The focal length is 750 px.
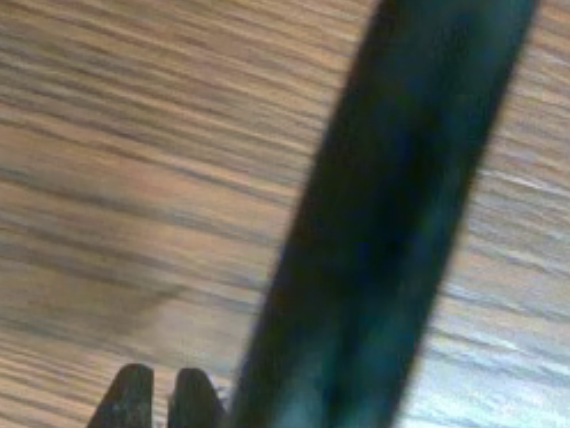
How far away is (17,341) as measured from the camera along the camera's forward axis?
10.9 centimetres

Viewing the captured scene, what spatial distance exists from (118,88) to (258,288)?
3.6cm

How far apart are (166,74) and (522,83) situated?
53 mm

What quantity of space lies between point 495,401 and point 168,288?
0.054 meters

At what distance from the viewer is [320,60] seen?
11.0 centimetres

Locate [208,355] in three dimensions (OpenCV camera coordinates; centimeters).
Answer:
(-1.2, 2.1, 11.5)

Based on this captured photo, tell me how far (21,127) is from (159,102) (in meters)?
0.020

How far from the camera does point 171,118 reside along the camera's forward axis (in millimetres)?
107

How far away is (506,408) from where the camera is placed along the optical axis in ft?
0.412

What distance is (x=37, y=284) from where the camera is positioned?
10.8cm

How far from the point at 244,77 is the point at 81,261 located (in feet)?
0.119

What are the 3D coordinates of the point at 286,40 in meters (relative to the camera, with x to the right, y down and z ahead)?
(0.000, -0.025, 0.108)

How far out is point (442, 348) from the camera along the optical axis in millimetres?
122

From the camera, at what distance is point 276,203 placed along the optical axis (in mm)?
113

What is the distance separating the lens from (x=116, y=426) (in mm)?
75

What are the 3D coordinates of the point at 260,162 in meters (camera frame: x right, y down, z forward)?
(-0.004, -0.008, 0.111)

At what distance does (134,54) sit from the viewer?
10.4cm

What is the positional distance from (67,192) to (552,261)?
75mm
